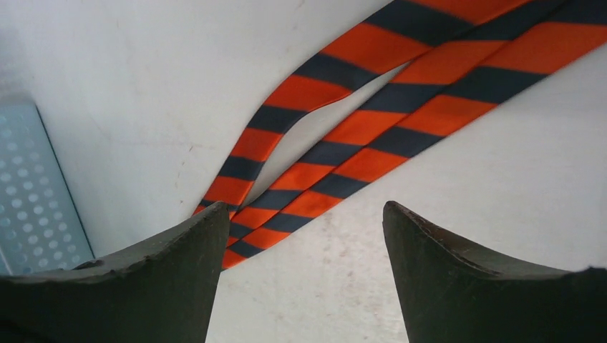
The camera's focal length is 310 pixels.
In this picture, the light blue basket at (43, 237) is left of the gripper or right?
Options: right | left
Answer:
left
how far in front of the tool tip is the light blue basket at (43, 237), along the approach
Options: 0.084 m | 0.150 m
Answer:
0.084 m
